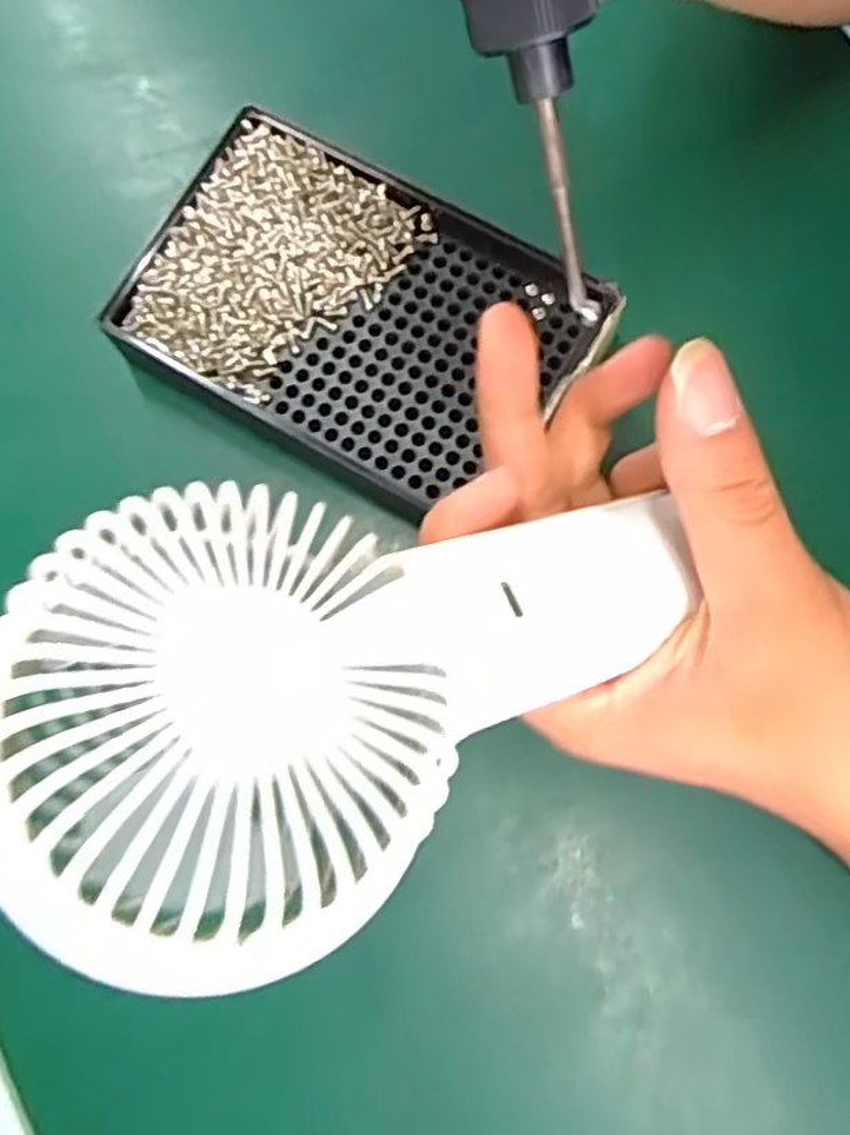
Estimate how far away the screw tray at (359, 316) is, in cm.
25.3
